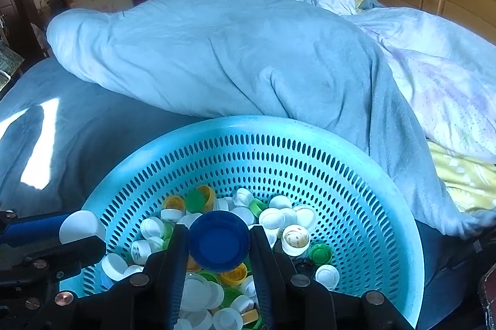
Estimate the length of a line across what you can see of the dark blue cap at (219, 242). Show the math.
True size ≈ 3.0 cm
Opposite edges: (219, 210), (219, 273)
Apparent size = 273 - 210 = 63 px
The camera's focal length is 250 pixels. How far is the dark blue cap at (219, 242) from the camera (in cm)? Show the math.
Depth = focal length × true size / apparent size = 250 × 3.0 / 63 = 11.9 cm
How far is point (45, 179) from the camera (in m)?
0.459
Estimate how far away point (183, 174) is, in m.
0.344
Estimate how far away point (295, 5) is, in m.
0.726
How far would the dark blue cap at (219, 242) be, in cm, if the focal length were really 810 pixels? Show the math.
Depth = focal length × true size / apparent size = 810 × 3.0 / 63 = 38.6 cm
